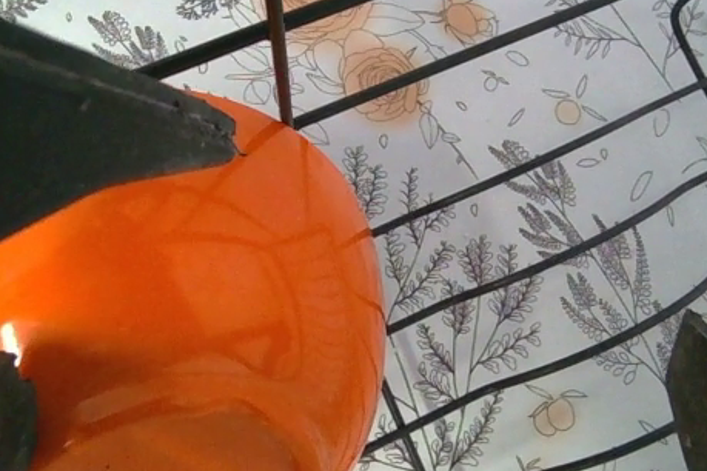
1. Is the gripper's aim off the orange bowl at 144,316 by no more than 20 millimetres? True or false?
False.
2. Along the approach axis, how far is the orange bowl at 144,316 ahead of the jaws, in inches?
About 0.3 inches.
